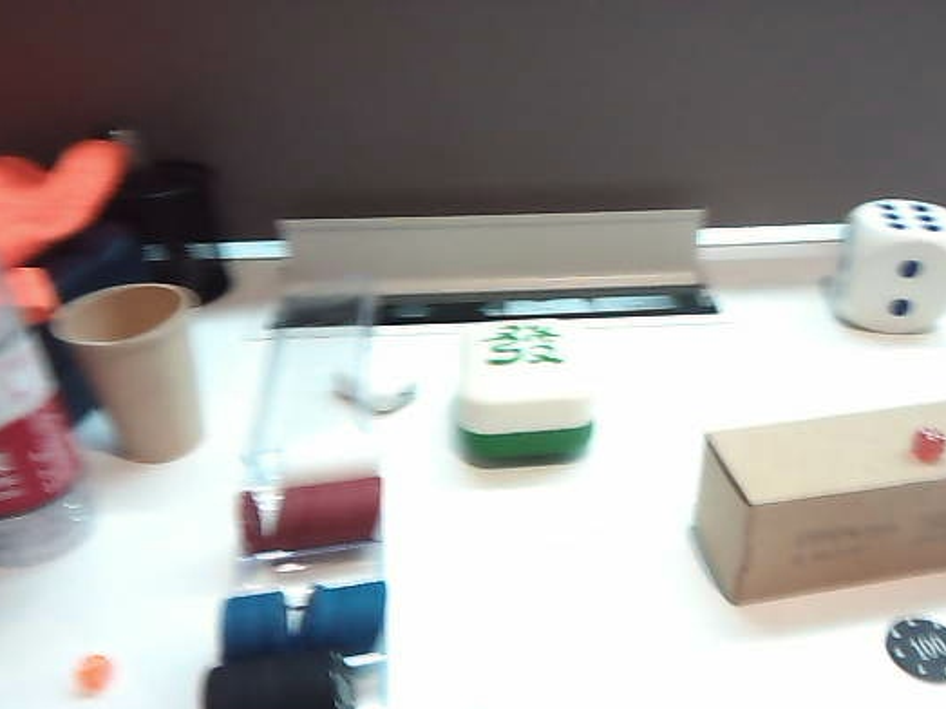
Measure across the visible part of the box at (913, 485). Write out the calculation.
Real size: about 8.8 cm
Edge pixels: (903, 407), (924, 570)
Size in the image = sqrt((924 - 903)^2 + (570 - 407)^2) = 164 px
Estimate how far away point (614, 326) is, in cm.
67.1
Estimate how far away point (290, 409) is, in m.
0.57
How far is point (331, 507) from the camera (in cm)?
43.6
